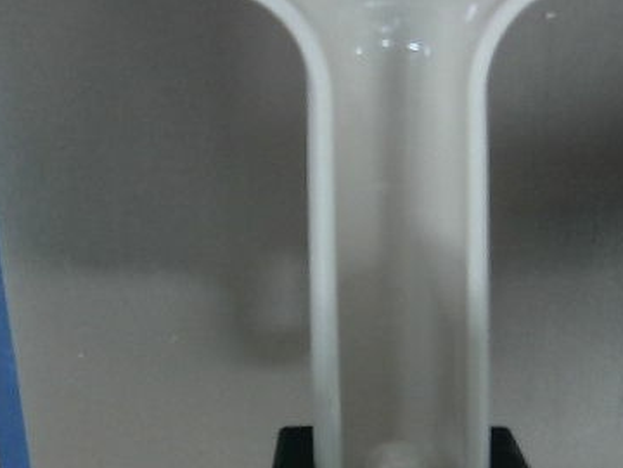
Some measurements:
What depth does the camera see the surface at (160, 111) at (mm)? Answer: 222 mm
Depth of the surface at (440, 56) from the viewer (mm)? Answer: 151 mm
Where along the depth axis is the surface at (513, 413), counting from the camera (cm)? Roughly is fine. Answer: 24 cm
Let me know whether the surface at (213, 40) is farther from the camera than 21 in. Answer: no
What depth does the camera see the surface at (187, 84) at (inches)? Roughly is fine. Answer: 9 in
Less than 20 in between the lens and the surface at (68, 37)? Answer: yes
